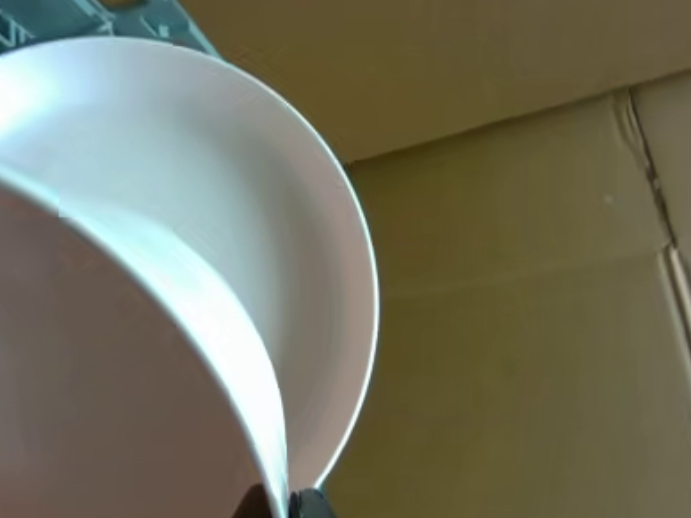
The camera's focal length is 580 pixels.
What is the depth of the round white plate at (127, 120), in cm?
20.0
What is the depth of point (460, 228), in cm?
69.3
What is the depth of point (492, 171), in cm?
69.3
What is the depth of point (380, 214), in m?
0.73
